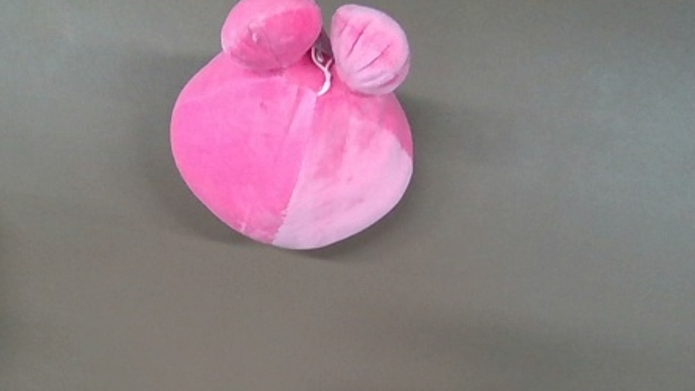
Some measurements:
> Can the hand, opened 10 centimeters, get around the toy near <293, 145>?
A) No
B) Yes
A
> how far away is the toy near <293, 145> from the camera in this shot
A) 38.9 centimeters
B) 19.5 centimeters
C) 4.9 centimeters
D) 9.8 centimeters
A
